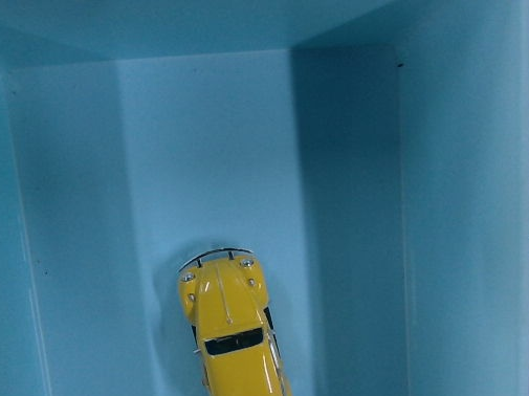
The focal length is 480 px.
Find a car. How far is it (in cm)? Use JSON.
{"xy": [223, 293], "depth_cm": 25.2}
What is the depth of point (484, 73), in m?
0.201
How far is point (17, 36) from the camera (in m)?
0.216
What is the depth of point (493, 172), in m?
0.202
